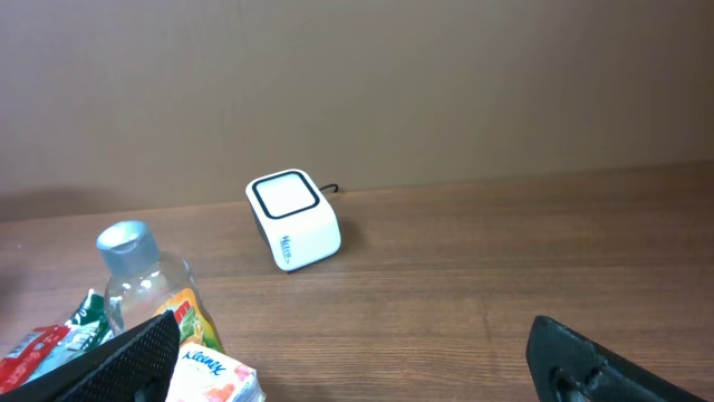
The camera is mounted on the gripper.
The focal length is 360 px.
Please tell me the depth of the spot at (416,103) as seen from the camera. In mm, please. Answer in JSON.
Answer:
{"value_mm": 568}
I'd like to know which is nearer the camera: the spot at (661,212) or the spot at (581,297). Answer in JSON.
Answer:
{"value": "spot at (581,297)"}
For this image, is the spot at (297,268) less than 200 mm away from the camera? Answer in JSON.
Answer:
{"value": false}
